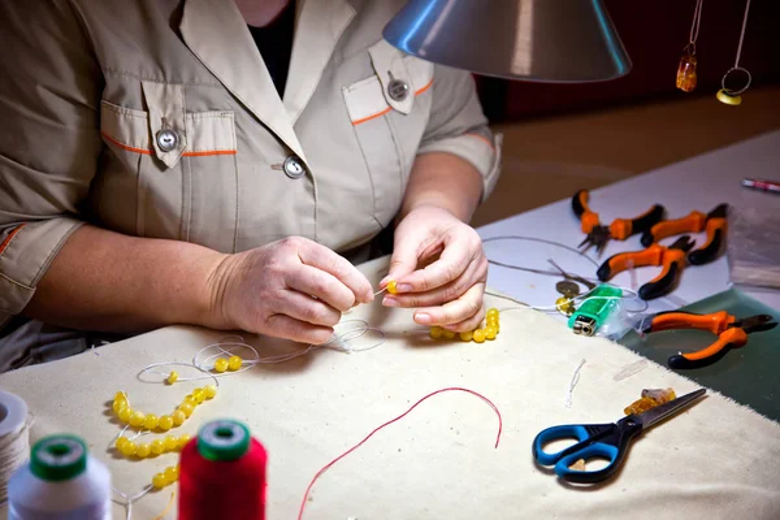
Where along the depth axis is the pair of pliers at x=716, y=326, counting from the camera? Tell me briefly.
About 4.0 ft.

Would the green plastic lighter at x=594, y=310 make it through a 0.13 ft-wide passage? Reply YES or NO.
YES

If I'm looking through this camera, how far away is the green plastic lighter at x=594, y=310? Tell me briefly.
Depth: 4.0 ft.

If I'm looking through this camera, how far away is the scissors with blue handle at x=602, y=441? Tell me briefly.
The scissors with blue handle at x=602, y=441 sits about 3.4 ft away.

